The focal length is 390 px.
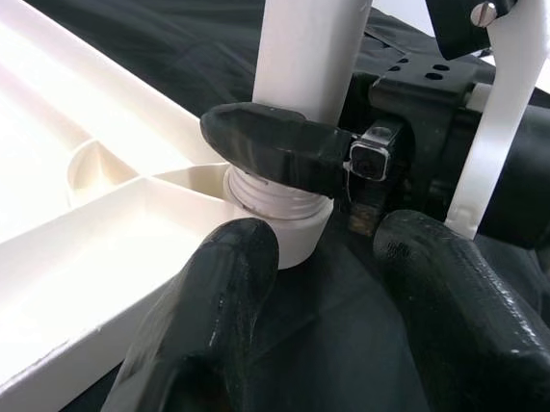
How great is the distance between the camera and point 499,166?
0.098 metres

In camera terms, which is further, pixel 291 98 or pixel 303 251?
pixel 303 251

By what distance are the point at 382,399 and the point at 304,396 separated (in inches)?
1.25

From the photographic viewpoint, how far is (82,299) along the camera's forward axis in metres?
0.155

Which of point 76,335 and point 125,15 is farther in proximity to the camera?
point 125,15

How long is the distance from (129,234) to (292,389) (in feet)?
0.318

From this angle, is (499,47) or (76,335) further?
(76,335)

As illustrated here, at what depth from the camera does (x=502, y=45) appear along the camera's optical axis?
0.092 metres

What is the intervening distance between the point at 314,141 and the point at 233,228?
48 mm

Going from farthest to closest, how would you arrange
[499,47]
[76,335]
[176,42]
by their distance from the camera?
[176,42], [76,335], [499,47]

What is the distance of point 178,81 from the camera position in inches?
11.61

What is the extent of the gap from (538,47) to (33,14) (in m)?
0.282

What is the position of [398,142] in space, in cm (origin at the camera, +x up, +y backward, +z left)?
(1.8, -11.1, -3.5)

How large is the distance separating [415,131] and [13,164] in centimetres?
18.6

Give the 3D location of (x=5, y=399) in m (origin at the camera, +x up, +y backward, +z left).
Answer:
(-0.048, -0.100, 0.066)

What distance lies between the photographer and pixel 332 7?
0.120m

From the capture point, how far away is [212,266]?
0.069 meters

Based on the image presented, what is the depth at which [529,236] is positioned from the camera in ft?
0.365

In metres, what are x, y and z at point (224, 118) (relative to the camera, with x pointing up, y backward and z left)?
(0.031, -0.139, 0.018)

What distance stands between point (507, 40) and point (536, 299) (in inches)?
6.98

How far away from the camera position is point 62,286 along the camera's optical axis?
15.9 centimetres

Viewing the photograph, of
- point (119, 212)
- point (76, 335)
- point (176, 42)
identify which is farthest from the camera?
point (176, 42)

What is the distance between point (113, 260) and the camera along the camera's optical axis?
6.70 inches
